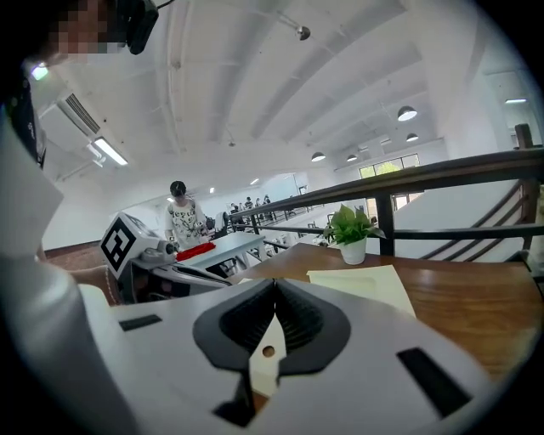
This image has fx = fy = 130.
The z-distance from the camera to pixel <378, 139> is 3.67 metres.
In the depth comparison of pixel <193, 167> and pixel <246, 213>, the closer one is pixel <246, 213>.
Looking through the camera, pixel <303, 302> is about 0.07 metres away.
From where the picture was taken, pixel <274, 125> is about 3.51 metres away.
